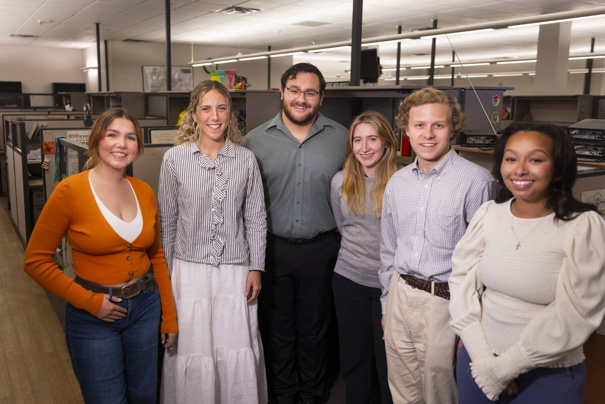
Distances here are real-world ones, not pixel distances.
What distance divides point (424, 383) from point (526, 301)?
539 millimetres

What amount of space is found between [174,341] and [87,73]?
49.2 ft

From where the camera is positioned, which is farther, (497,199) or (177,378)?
(177,378)

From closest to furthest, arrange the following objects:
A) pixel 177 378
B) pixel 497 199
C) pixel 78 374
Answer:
pixel 497 199 → pixel 78 374 → pixel 177 378

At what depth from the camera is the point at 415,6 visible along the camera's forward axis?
721 centimetres

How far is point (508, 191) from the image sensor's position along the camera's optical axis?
1.30 metres

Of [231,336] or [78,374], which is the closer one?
[78,374]

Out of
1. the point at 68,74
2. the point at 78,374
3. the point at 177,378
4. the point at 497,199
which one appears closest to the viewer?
the point at 497,199

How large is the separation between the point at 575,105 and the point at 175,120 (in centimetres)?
536

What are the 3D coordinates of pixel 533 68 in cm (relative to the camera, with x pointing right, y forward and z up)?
(681, 1420, 392)

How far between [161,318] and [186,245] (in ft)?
0.94

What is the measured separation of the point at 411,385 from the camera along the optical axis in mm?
1635

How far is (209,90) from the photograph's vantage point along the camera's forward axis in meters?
1.85

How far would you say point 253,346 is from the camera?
6.63 ft

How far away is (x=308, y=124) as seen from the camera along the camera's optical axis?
2.20 metres

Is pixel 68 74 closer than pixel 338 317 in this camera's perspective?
No

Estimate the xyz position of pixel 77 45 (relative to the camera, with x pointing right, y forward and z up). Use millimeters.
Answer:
(-6394, 13672, 4432)

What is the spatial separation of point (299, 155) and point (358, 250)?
51 cm

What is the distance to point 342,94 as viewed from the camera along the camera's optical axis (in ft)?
10.9

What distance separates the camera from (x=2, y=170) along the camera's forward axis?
24.1 feet

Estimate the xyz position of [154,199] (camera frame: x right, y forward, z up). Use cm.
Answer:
(-53, 171, 1)

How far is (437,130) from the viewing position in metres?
1.56

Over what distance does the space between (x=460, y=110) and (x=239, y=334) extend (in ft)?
3.95
